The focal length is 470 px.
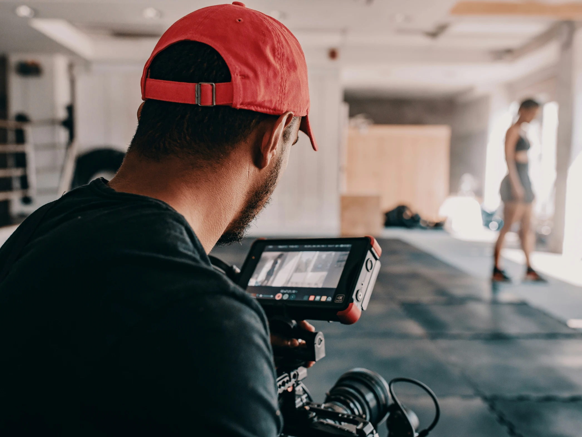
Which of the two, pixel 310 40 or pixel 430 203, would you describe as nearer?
pixel 310 40

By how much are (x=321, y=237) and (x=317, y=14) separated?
4433 millimetres

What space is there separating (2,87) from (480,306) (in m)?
6.95

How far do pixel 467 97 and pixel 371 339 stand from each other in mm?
7750

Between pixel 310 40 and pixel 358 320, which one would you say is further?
pixel 310 40

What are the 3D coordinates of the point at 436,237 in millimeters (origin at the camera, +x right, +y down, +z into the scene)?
(2051, 270, 6495)

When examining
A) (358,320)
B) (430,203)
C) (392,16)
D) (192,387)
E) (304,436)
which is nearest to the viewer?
(192,387)

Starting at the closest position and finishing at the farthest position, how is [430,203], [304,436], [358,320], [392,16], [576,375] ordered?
[304,436]
[576,375]
[358,320]
[392,16]
[430,203]

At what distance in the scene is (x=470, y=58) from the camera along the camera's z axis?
21.5 feet

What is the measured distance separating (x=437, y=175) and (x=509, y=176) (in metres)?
5.41

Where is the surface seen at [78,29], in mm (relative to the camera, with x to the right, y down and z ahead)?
(-2693, -2395, 5950)

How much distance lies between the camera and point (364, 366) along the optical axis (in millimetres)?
2004

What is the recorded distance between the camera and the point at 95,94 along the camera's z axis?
656 centimetres

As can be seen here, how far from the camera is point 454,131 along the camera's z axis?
9667mm

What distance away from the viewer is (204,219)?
546mm

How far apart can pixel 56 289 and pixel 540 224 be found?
6746mm

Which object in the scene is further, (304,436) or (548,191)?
(548,191)

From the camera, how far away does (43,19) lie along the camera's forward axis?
4936 mm

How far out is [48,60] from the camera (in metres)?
6.23

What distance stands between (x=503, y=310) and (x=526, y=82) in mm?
5595

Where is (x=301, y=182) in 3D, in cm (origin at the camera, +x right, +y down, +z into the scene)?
(15, -52, 674)

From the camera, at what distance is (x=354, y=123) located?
8.75 m

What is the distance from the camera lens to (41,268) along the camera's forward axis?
41 centimetres
